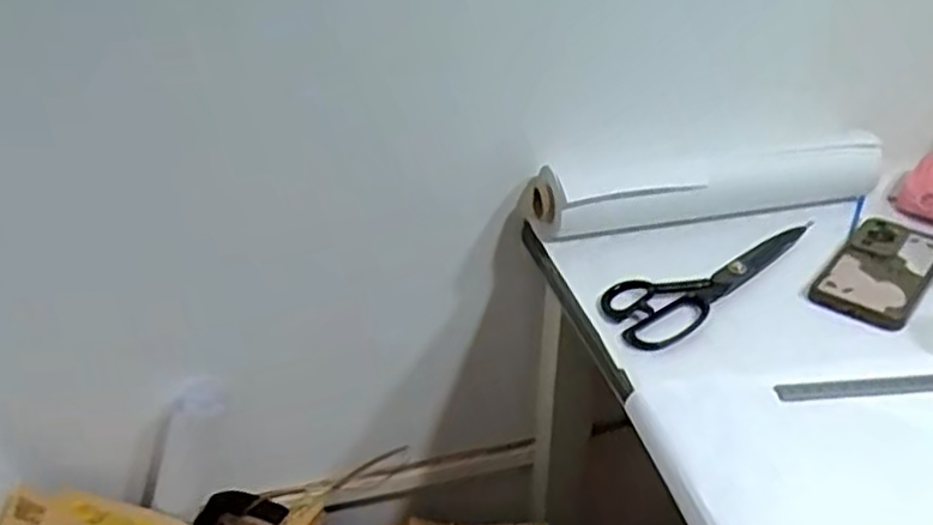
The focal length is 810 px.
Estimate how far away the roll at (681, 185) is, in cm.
78.8
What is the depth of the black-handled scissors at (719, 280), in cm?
72.2
